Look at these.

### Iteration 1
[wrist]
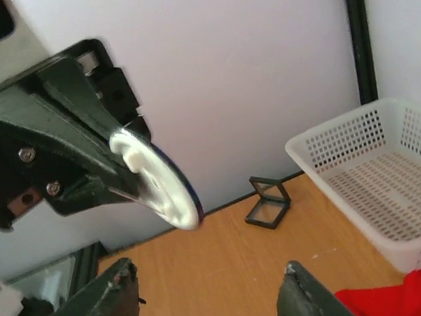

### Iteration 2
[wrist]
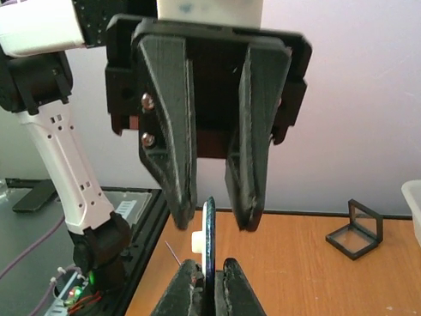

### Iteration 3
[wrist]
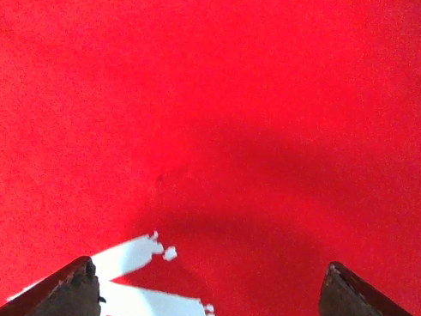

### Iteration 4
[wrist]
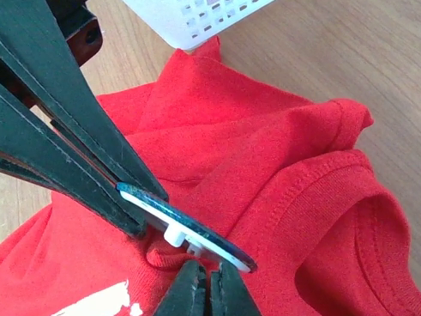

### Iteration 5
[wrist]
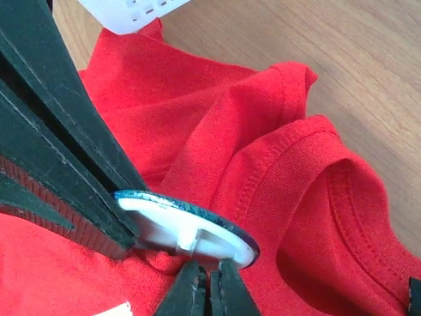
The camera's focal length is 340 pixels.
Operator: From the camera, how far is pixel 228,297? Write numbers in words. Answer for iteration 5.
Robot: three inches
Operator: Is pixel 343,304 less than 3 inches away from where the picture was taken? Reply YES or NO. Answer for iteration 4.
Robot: NO
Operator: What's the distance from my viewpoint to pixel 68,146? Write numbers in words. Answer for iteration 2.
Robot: eighteen inches
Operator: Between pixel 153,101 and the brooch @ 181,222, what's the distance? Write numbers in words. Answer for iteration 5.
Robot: six inches
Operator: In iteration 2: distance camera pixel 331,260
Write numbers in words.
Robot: twenty-four inches
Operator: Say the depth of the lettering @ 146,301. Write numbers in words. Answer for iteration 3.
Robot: four inches
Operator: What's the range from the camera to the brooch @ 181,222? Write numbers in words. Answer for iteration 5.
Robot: three inches
